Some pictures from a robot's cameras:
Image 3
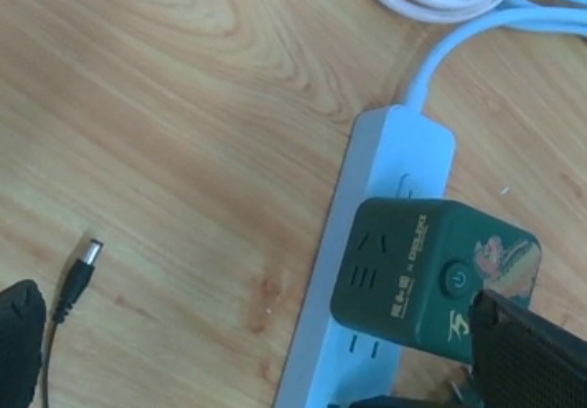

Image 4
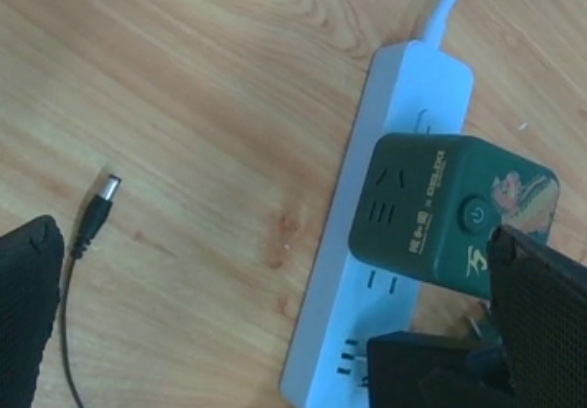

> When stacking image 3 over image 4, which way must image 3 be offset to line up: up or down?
Up.
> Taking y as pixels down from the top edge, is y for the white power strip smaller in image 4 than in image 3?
Yes.
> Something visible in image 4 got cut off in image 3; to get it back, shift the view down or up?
Down.
